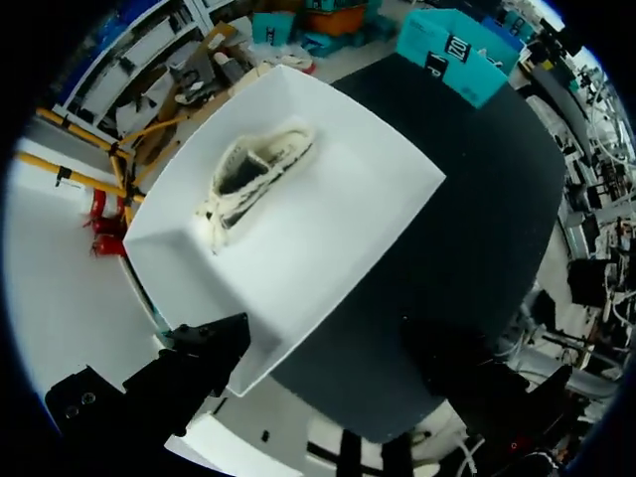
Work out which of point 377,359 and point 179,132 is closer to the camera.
point 377,359

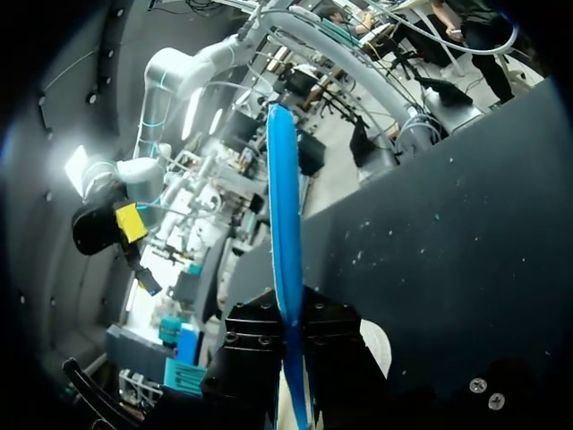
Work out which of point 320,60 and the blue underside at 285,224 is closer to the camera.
the blue underside at 285,224

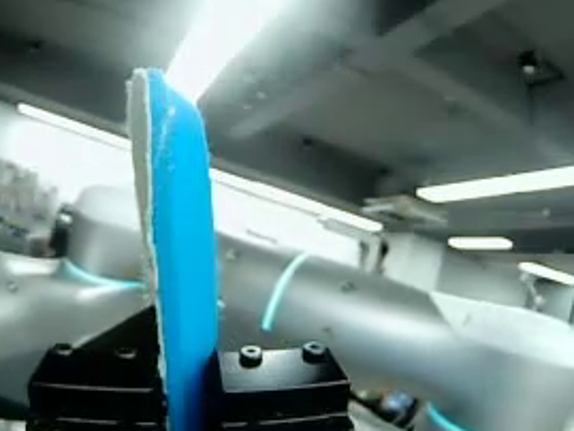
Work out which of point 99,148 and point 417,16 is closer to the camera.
point 417,16

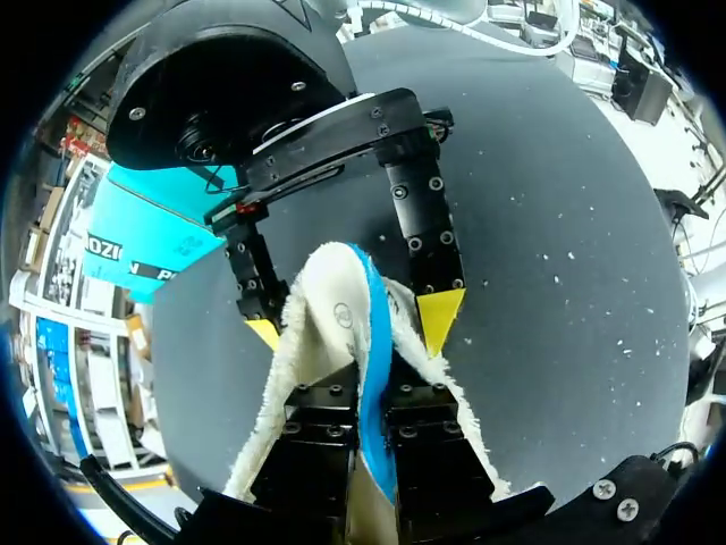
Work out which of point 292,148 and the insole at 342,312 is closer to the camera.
point 292,148

